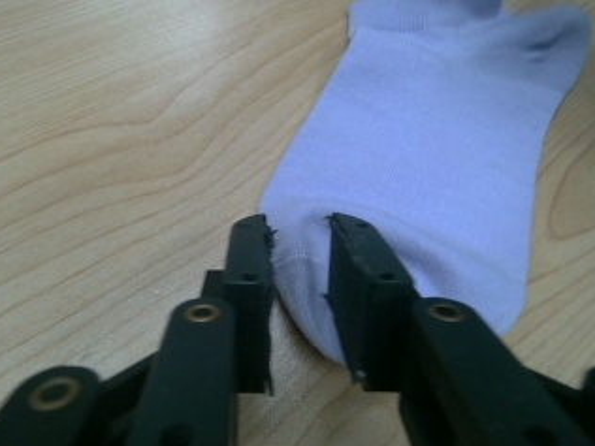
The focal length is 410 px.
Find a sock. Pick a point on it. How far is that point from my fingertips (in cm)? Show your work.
Where the fingertips would meet: pixel (291, 253), depth ≈ 11.4 cm
Sock: pixel (413, 155), depth ≈ 13.2 cm
Forward = object depth − fingertip depth = 13.2 − 11.4 = 1.8 cm
Right of the fingertips ≈ 4.1 cm
Down from the fingertips ≈ -3.0 cm
Total distance = √(forward² + right² + down²) = √(1.8² + 4.1² + (-3.0)²) = 5.4 cm
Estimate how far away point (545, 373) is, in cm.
10.8
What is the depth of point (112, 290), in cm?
11.4
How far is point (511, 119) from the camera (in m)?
0.154
